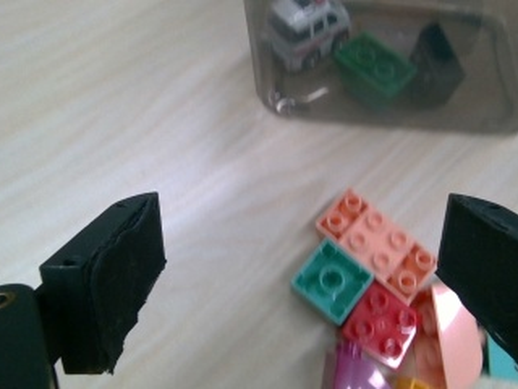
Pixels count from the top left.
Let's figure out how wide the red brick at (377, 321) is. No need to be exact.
3 centimeters
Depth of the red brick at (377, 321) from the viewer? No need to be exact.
18 centimeters
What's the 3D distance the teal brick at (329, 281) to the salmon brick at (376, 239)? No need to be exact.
4 centimeters
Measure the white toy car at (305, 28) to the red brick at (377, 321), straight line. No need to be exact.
18 centimeters
